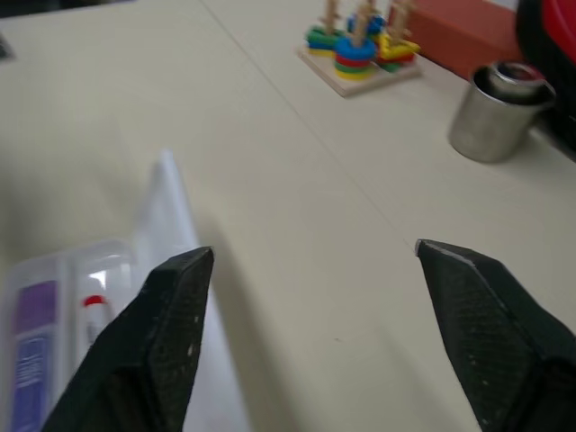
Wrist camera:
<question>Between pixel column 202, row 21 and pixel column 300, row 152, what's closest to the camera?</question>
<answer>Pixel column 300, row 152</answer>
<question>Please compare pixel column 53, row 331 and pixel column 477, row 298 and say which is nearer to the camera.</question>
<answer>Pixel column 477, row 298</answer>
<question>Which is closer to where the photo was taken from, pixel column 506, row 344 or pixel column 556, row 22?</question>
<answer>Pixel column 506, row 344</answer>
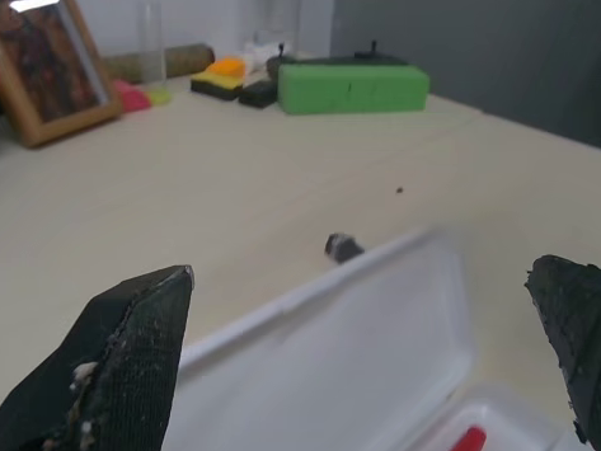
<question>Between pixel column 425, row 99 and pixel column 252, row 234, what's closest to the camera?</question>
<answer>Pixel column 252, row 234</answer>
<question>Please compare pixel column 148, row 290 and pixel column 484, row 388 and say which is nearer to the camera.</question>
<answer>Pixel column 148, row 290</answer>
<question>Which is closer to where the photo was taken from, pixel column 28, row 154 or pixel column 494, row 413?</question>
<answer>Pixel column 494, row 413</answer>
